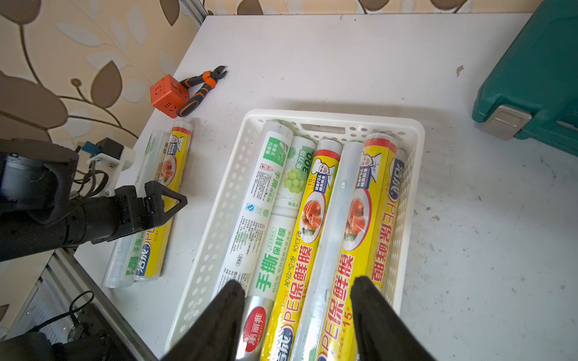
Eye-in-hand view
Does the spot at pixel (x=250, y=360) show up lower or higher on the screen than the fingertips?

Lower

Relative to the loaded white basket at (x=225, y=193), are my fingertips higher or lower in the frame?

Lower

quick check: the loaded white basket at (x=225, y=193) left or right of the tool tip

Left

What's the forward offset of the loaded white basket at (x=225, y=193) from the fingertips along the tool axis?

Roughly 0.203 metres

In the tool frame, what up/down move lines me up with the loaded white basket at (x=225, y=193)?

0.071 metres down

